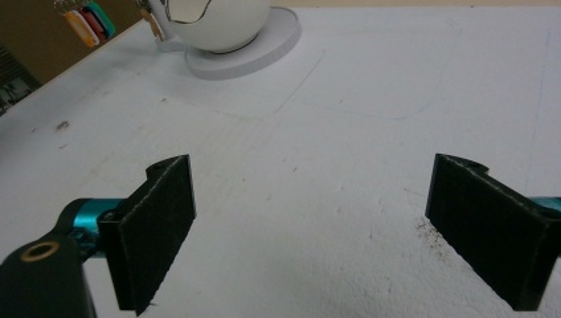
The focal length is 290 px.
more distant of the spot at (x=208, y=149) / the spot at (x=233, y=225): the spot at (x=208, y=149)
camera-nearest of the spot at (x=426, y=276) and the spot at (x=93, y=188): the spot at (x=426, y=276)
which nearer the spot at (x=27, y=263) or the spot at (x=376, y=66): the spot at (x=27, y=263)
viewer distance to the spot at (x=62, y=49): 148 cm
